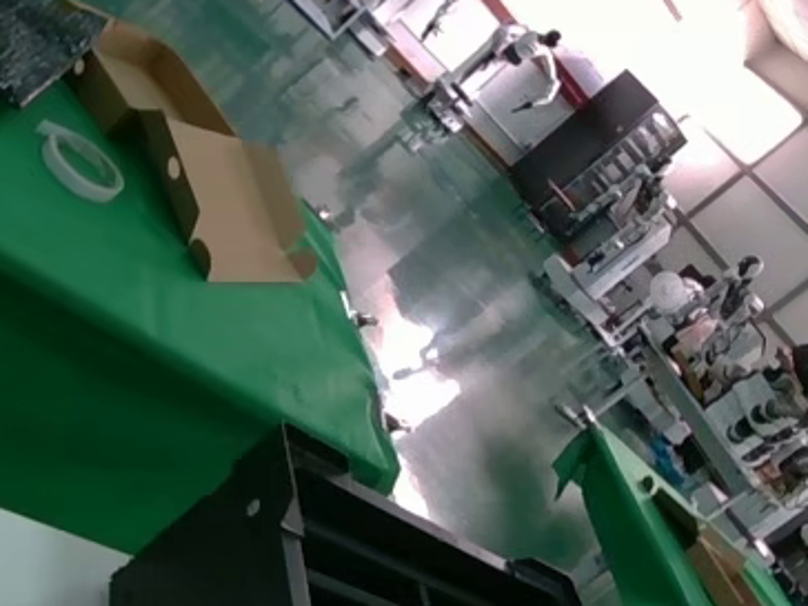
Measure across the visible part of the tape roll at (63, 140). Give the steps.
Real size ≈ 10.3 cm
Edge pixels: (40, 125), (112, 198)
Apparent size = √((112 - 40)² + (198 - 125)²) = 103 px
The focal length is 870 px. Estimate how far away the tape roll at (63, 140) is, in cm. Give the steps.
Distance = focal length × real size / apparent size = 870 × 10.3 / 103 = 87.0 cm
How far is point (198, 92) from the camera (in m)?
1.23
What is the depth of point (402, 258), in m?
5.02
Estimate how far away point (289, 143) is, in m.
4.79
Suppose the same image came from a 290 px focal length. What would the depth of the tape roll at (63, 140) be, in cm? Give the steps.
Distance = focal length × real size / apparent size = 290 × 10.3 / 103 = 29.0 cm
